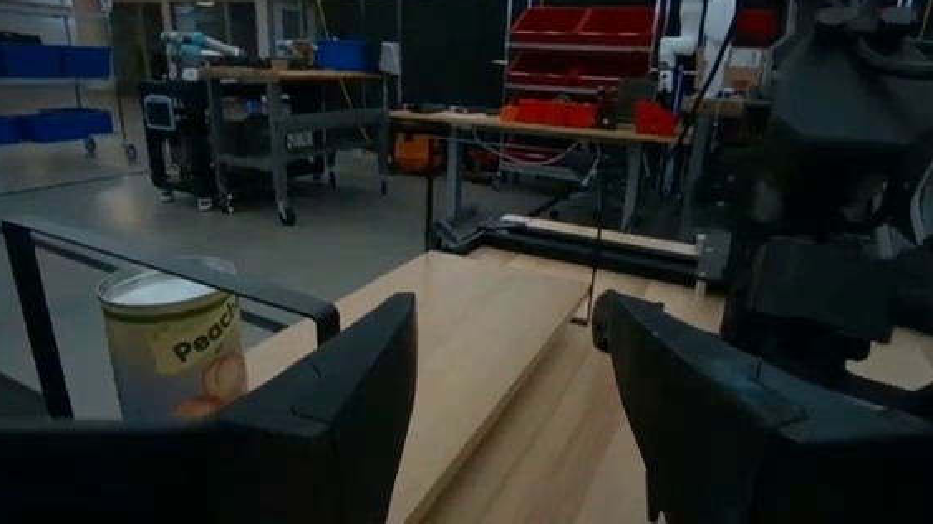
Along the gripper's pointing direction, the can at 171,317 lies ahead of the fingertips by 13.3 centimeters.
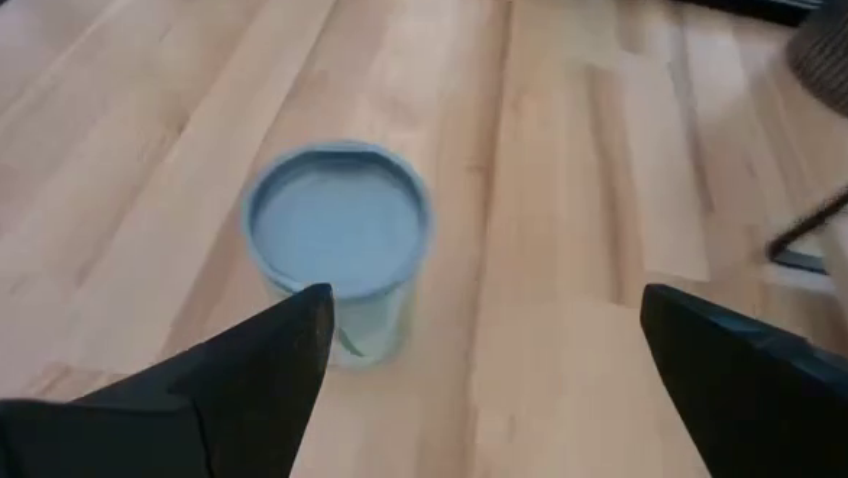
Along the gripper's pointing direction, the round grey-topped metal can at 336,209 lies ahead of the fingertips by 6.3 centimeters.
